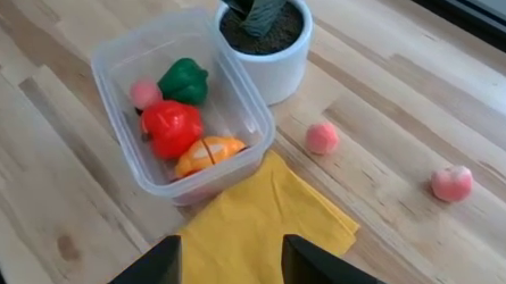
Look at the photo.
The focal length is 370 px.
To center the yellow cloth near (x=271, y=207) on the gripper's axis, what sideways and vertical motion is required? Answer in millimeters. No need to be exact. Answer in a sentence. The in-plane displacement from the gripper axis to the yellow cloth near (x=271, y=207) amounts to 54 millimeters right and 85 millimeters down.
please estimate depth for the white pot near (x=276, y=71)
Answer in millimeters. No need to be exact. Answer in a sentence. The distance from the camera to the white pot is 350 millimeters.
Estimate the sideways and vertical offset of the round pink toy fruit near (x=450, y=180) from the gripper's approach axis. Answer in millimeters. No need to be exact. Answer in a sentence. To center the round pink toy fruit near (x=450, y=180) on the tool axis, the gripper moves 206 millimeters right and 51 millimeters down.
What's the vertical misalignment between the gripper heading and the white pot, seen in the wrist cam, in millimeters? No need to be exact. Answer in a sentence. On the wrist cam picture, the white pot is away from where the fingers aim, vertically, by 36 millimeters up.
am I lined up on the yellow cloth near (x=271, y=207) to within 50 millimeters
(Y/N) N.
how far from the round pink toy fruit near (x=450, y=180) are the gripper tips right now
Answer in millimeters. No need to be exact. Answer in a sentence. The separation between the fingertips and the round pink toy fruit near (x=450, y=180) measures 297 millimeters.
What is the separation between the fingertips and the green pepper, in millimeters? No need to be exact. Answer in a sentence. The distance separating the green pepper from the fingertips is 297 millimeters.
